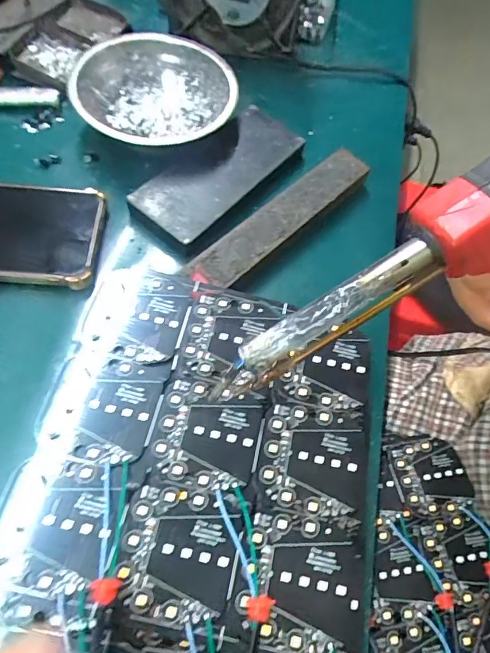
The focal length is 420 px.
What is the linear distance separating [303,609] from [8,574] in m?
0.13

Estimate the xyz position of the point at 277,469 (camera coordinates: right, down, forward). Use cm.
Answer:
(1.6, 7.1, 21.0)

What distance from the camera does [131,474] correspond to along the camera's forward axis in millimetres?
201

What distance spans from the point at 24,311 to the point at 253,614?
0.722 feet

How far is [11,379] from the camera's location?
25.7cm

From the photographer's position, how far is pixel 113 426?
208 millimetres

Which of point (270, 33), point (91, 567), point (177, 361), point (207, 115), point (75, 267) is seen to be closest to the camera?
point (91, 567)

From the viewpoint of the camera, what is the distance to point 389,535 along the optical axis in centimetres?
28.8

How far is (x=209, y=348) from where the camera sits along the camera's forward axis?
234mm

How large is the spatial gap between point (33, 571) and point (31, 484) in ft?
0.12

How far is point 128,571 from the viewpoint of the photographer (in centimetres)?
18.3

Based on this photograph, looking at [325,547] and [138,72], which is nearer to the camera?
[325,547]

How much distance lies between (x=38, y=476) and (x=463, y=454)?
29.2cm

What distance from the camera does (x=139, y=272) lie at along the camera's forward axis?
24.8 cm

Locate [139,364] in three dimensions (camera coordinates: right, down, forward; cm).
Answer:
(-5.6, 2.0, 22.5)

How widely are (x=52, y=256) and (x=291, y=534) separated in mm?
222

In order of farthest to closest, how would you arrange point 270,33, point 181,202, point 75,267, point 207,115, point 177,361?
point 270,33, point 207,115, point 181,202, point 75,267, point 177,361

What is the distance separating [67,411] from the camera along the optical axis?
0.21m

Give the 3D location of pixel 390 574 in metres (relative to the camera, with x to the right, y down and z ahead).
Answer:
(0.095, 0.162, 0.276)

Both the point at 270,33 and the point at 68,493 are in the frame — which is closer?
the point at 68,493

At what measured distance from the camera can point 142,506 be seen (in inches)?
7.67

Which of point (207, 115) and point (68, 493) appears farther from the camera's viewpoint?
point (207, 115)

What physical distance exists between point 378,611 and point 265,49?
47.2cm
